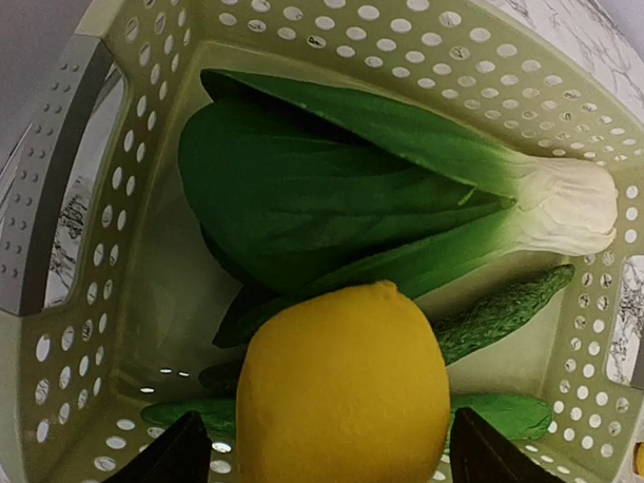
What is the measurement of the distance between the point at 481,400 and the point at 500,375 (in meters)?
0.031

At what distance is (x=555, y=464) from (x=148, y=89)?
0.292 metres

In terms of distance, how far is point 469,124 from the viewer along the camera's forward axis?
193 mm

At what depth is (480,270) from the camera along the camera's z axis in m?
0.193

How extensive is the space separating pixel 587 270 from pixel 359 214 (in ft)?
0.615

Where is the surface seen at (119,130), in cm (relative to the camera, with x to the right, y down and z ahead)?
(-7.2, -4.0, 10.8)

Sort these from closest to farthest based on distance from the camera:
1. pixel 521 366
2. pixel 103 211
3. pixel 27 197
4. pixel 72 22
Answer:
pixel 27 197
pixel 103 211
pixel 72 22
pixel 521 366

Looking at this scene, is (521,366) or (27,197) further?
(521,366)

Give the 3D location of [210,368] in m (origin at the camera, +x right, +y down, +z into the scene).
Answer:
(-0.052, 0.059, 0.154)

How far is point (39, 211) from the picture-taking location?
72 mm

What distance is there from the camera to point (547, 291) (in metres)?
0.181

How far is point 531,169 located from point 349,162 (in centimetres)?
9.8

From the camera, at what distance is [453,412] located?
16.6 cm

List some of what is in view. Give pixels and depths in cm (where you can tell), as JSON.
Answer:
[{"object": "green-and-white leafy vegetable", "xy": [329, 188], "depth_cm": 11.2}, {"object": "yellow lemon", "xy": [345, 399]}]

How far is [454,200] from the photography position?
0.122m

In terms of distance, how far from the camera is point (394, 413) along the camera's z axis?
85mm

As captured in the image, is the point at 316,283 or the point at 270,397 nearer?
the point at 270,397

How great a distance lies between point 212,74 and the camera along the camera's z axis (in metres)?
0.118
